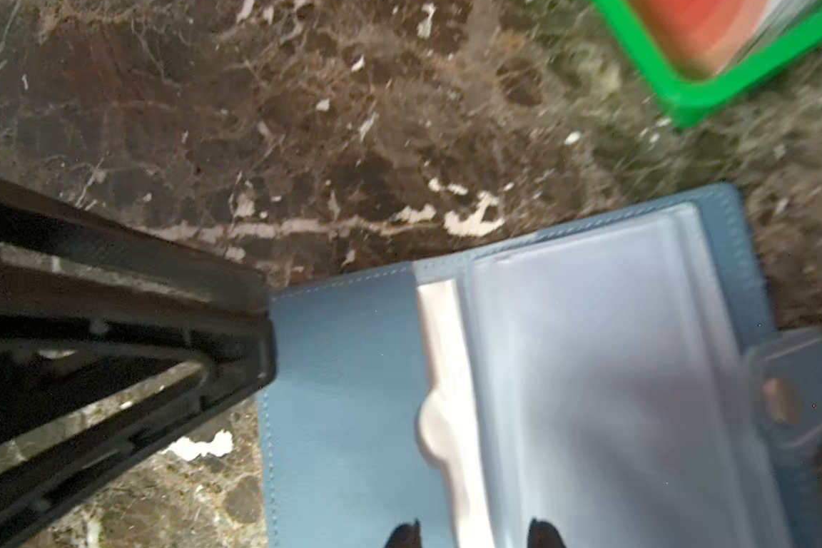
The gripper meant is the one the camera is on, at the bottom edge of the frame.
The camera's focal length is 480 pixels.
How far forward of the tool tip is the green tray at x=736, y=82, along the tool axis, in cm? 5.4
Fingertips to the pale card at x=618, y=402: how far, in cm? 6.6
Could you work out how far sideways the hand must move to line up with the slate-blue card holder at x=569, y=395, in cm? 3.0 right
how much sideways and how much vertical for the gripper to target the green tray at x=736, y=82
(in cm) 6.0 right, 7.5 up
